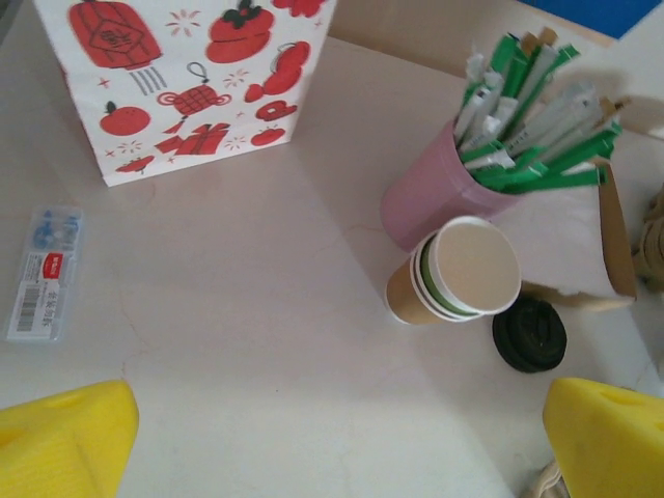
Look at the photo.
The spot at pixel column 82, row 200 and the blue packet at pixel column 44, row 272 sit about 0.08 m from each other.
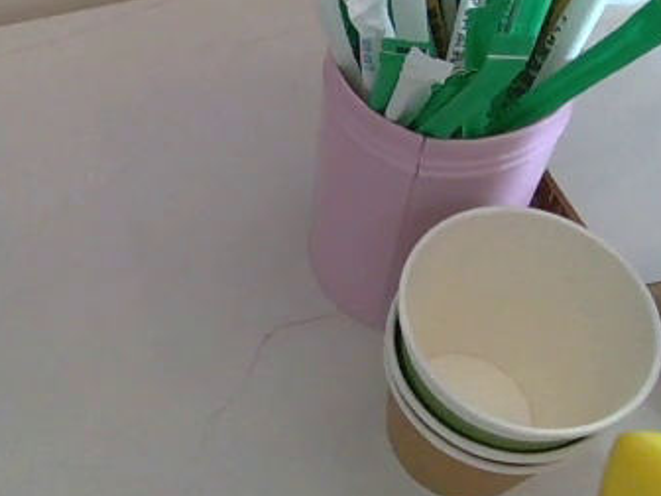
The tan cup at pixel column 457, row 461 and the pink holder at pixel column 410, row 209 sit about 0.10 m from each other.
